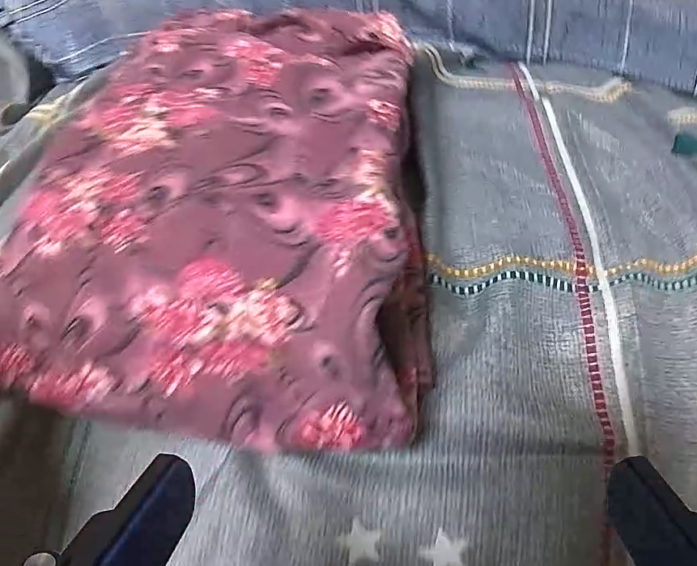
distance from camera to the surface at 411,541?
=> 0.127 m
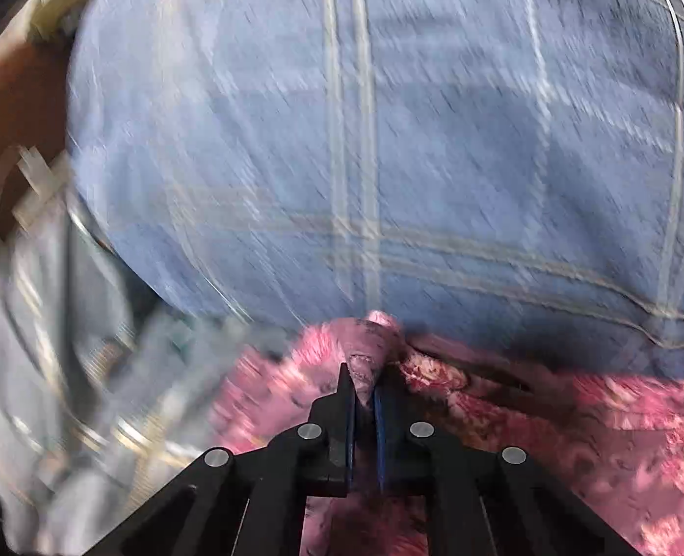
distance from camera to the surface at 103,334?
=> 0.233 m
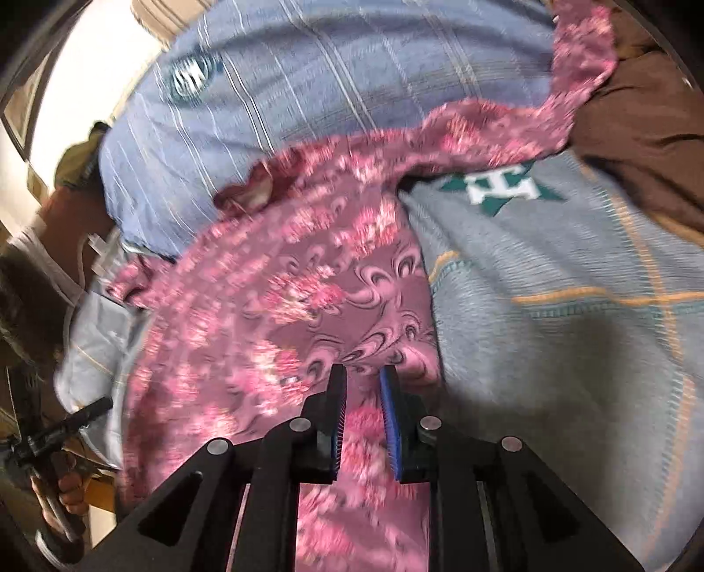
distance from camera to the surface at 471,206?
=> 0.184 m
